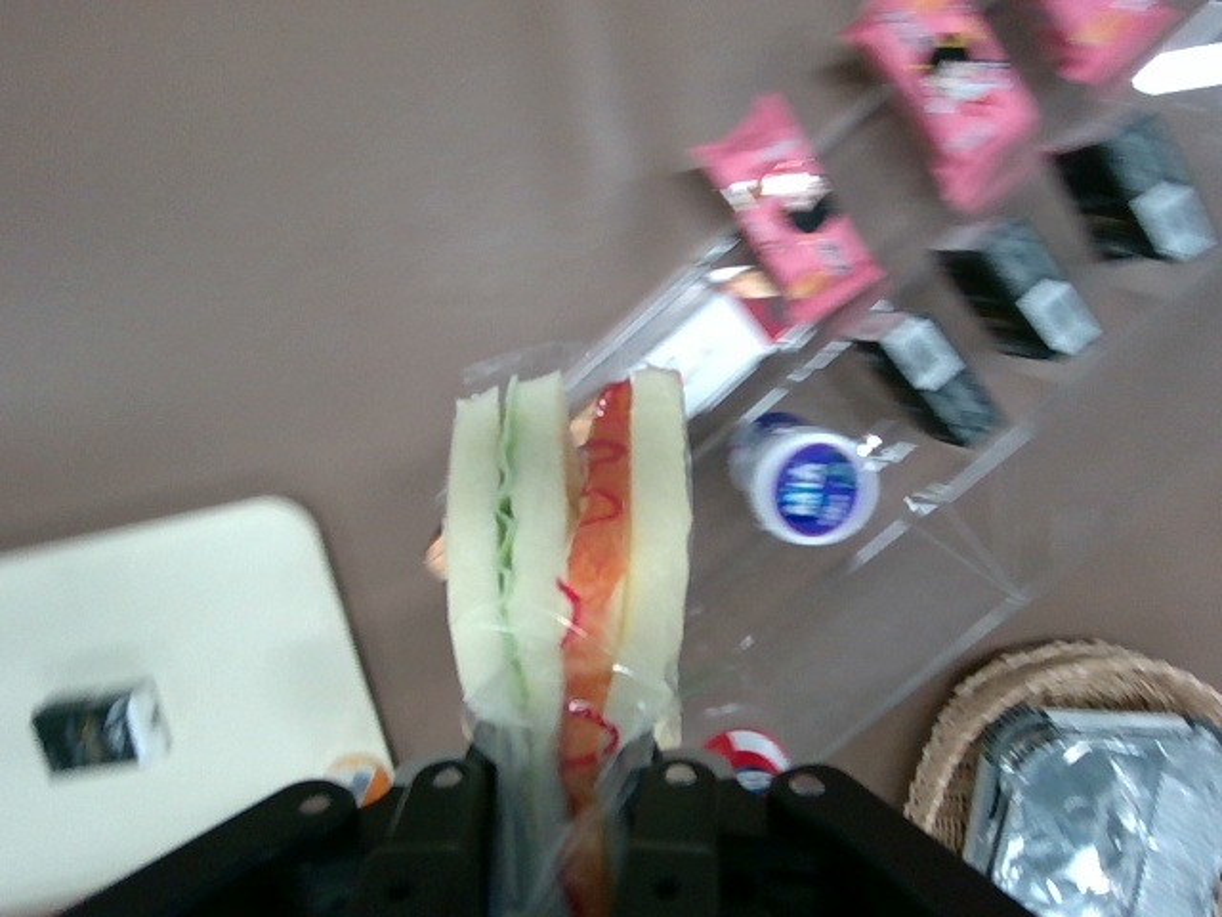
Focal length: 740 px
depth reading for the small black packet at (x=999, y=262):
0.349 m
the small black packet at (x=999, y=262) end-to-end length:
0.077 m
